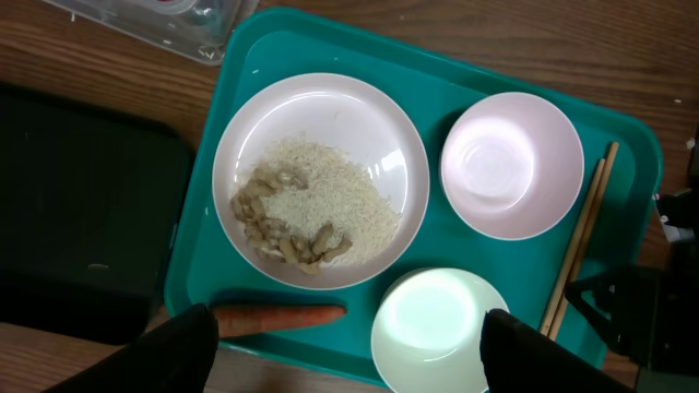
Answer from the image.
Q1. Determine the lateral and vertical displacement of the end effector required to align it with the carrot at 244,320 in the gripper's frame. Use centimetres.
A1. 9.0 cm left, then 15.5 cm down

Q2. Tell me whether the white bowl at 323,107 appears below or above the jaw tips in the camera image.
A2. above

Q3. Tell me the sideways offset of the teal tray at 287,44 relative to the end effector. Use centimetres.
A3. 5.6 cm left

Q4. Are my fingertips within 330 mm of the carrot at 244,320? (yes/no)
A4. yes

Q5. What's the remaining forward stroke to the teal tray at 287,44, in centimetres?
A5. 27.1 cm

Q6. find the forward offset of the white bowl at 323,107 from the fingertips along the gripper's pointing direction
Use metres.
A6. 0.246 m

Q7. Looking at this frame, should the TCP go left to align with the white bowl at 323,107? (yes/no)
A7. yes

